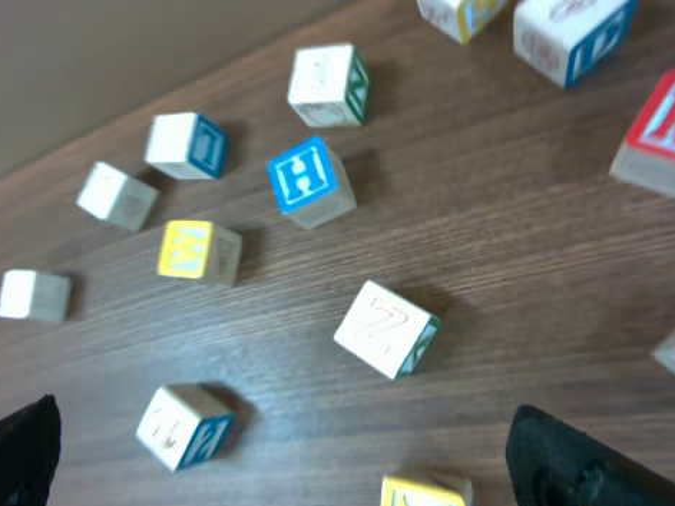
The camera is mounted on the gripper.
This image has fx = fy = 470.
In standard image coordinates, where y grows downward, which of the pale wooden cube @ column 35, row 291 or the animal-marked cube @ column 188, row 420 has the larger y value?

the animal-marked cube

Suppose the planner mirrors the frame horizontally. Which side, right or left, holds the animal-marked cube @ column 188, row 420?

right

Suppose the image is mirrored top-to-bottom; is the animal-marked cube @ column 188, row 420 then positioned higher in it than the pale wooden cube @ column 35, row 291?

yes

To move the pale wooden cube @ column 35, row 291 toward the middle of the image, do I slide it right or left?

right

Is the pale wooden cube @ column 35, row 291 closer to the image's right edge than to its left edge?

no

